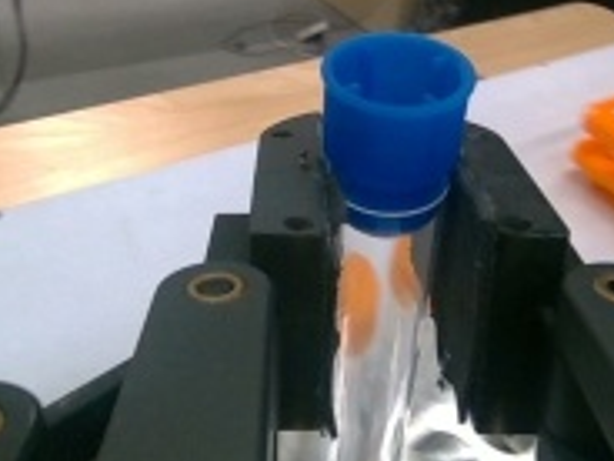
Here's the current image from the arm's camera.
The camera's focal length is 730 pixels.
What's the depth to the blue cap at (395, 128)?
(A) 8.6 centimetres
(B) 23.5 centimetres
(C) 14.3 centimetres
A
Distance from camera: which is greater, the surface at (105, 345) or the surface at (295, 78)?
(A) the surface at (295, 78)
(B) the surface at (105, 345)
A
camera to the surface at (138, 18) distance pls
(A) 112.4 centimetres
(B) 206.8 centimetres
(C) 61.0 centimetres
B
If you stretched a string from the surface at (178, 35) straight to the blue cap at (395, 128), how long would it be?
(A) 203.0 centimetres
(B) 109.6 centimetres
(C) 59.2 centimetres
A
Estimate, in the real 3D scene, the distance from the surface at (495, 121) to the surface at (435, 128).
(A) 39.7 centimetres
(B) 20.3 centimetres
A
